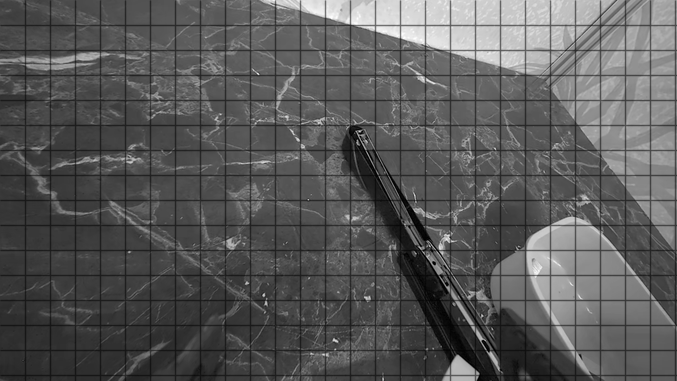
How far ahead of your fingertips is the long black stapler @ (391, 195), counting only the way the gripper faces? ~7.2 in.
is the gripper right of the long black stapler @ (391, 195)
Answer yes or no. No.
